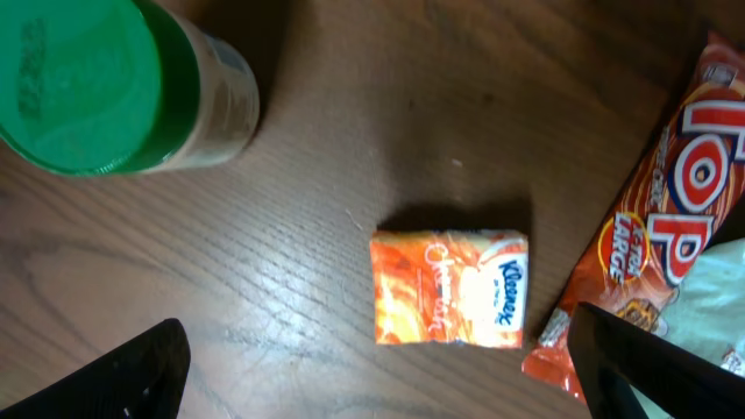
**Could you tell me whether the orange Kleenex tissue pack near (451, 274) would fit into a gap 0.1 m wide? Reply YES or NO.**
YES.

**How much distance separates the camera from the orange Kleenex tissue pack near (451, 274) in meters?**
0.171 m.

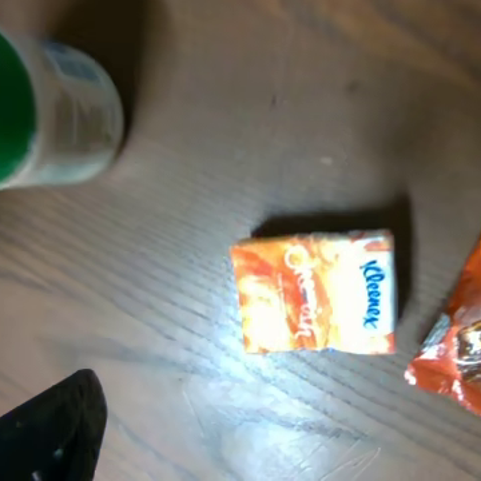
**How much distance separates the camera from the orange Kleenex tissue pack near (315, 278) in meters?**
0.186 m.

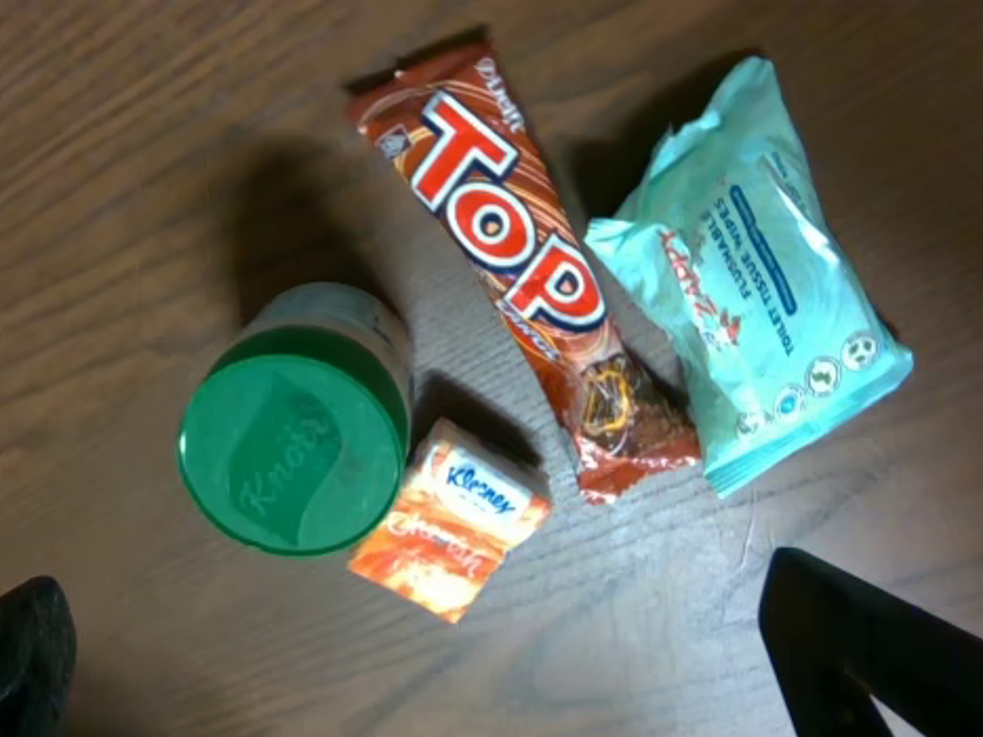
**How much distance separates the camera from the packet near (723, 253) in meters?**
0.210 m.

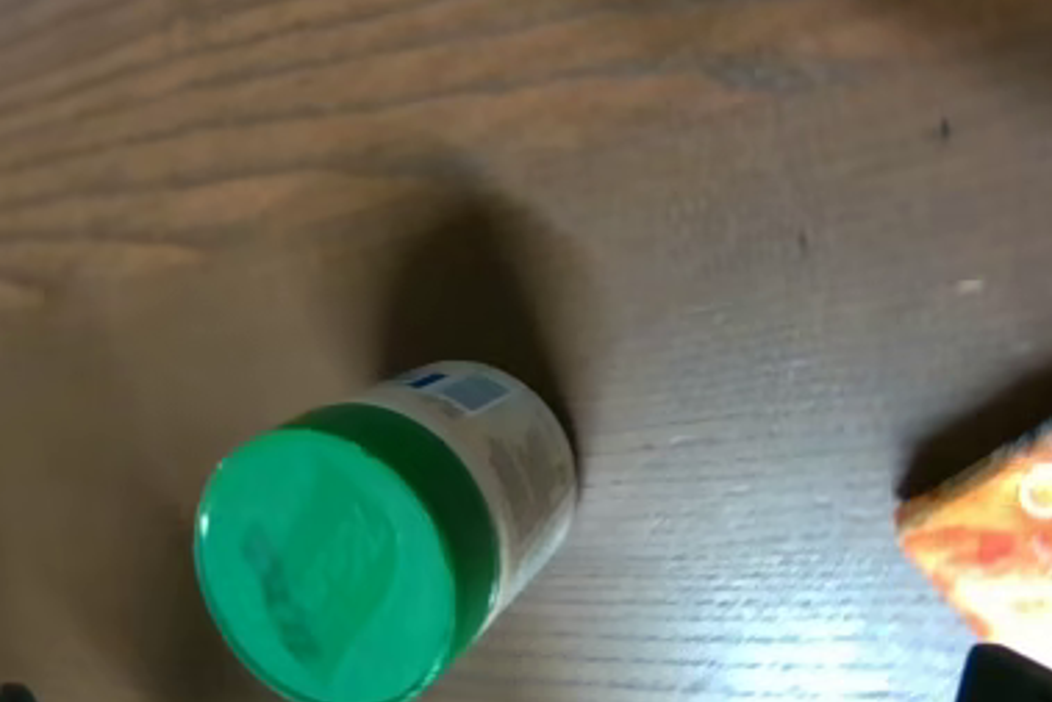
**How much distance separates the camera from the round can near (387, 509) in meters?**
0.180 m.

